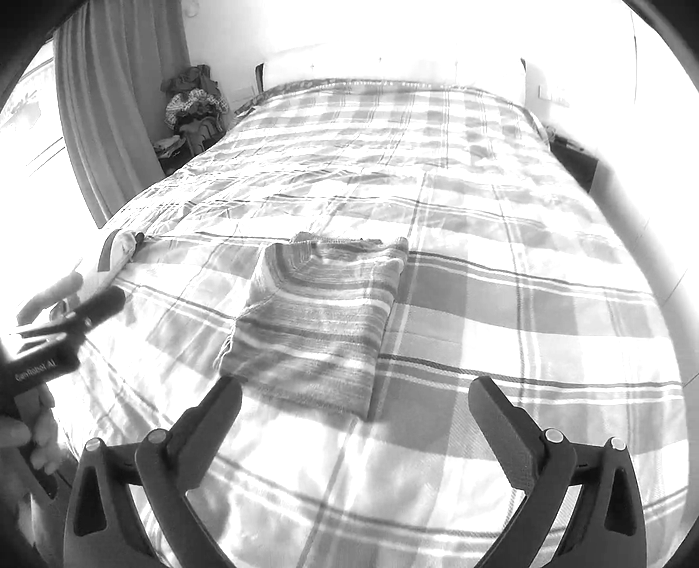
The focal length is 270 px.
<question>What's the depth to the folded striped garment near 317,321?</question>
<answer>32.4 centimetres</answer>
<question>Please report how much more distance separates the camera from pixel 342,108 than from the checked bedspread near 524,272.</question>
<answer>74.8 centimetres</answer>
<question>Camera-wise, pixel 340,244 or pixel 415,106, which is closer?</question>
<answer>pixel 340,244</answer>
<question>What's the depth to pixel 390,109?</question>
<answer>102.7 centimetres</answer>
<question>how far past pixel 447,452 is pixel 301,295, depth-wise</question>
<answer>14.3 centimetres</answer>
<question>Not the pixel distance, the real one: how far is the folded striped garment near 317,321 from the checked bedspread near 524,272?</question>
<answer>31.2 centimetres</answer>
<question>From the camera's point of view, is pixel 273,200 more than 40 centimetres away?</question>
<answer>yes</answer>
